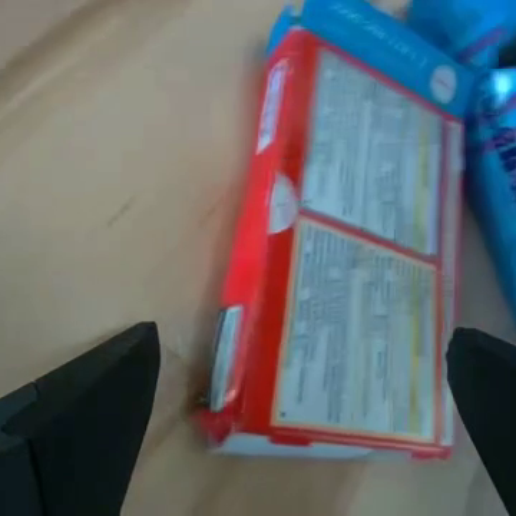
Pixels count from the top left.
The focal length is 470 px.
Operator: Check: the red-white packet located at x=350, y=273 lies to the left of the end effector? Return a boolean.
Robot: false
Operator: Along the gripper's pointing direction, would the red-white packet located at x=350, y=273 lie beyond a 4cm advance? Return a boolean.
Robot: false
